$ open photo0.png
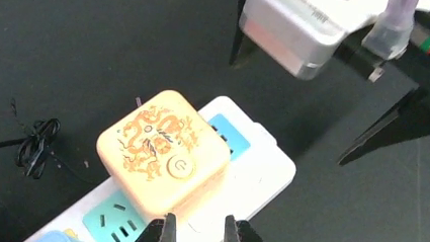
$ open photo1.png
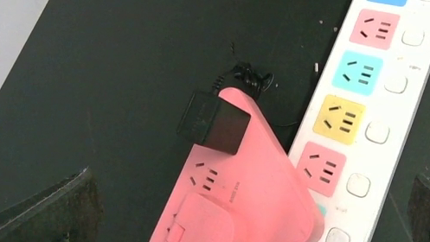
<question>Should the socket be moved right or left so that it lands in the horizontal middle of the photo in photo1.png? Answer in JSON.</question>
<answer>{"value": "left"}</answer>
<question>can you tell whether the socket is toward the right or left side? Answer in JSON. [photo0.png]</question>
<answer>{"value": "left"}</answer>
